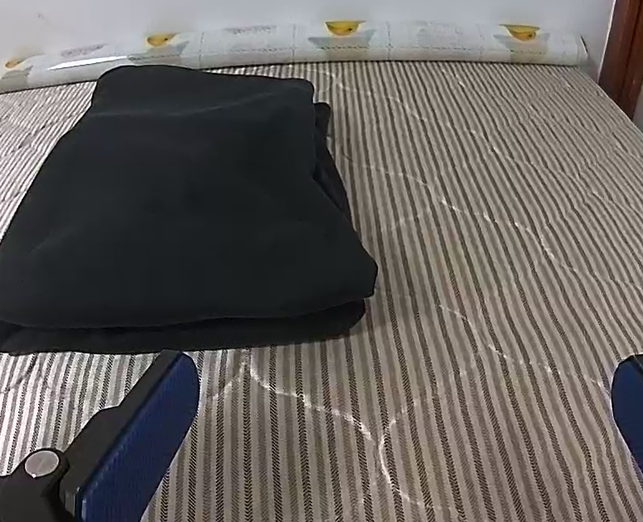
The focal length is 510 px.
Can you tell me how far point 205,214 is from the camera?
33.5 centimetres

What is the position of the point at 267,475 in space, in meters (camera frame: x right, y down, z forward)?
(-0.031, 0.111, 0.248)

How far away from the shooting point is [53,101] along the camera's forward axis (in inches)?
20.64

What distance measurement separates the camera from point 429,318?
0.32 m

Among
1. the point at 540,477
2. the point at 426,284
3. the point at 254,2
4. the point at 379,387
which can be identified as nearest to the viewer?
the point at 540,477

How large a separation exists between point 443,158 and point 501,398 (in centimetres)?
25.5

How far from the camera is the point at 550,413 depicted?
0.27 m

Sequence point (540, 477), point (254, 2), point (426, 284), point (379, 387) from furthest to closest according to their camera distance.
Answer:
point (254, 2) → point (426, 284) → point (379, 387) → point (540, 477)

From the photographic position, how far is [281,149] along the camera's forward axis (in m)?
0.38

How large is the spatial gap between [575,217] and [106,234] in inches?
14.49

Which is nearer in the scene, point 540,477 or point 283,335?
point 540,477

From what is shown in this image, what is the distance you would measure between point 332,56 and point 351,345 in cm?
43.8

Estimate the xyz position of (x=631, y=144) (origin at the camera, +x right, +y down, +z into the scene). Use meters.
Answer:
(0.347, -0.129, 0.489)

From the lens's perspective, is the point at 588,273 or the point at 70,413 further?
the point at 588,273

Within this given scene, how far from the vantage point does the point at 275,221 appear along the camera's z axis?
1.091 feet

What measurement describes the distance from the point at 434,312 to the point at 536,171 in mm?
211

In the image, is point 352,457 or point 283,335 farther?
point 283,335

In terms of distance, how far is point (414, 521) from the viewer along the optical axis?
0.23 meters

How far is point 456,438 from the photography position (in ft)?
0.86

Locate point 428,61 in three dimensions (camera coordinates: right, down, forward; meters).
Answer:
(0.133, -0.258, 0.614)

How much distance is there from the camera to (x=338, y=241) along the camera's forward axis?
31.8 cm

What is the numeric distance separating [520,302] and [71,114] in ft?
1.60

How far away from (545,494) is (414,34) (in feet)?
1.92
